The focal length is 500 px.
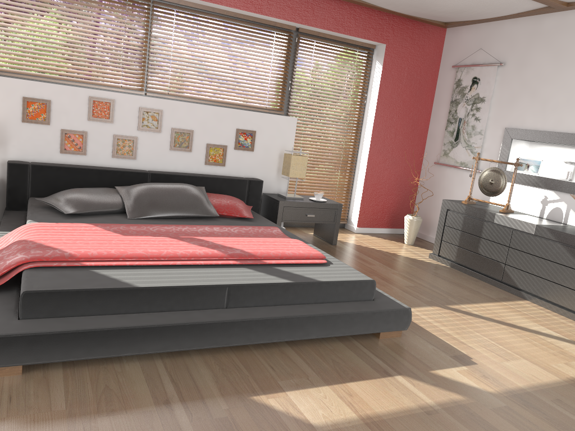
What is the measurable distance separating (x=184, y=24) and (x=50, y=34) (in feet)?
3.77

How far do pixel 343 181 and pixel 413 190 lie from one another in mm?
907

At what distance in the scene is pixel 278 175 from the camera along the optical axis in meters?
5.05

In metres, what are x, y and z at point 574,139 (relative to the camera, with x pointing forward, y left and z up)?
(4.27, -2.46, 0.65)

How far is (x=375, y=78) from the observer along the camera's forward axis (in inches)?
218

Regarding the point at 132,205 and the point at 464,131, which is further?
the point at 464,131

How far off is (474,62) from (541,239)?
229cm

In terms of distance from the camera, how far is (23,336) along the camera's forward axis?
1.98 metres

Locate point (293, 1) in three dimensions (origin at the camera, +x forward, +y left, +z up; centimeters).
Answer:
(481, -6, 207)

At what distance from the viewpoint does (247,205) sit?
4438 millimetres

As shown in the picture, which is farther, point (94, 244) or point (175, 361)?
point (94, 244)

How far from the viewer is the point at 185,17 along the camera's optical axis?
4.58 meters

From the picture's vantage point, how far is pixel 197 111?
454cm

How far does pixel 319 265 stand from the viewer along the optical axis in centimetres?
308

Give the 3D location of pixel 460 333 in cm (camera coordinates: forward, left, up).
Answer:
(310, -108, -74)

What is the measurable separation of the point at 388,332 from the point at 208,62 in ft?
10.3

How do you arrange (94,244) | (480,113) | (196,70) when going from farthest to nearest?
(480,113) → (196,70) → (94,244)

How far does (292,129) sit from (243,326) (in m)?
2.95

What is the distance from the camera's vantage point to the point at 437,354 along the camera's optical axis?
9.03ft

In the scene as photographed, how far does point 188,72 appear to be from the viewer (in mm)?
4764

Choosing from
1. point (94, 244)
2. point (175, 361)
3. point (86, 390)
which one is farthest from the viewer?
point (94, 244)

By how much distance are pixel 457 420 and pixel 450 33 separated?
470cm

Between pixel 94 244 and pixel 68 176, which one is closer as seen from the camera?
pixel 94 244
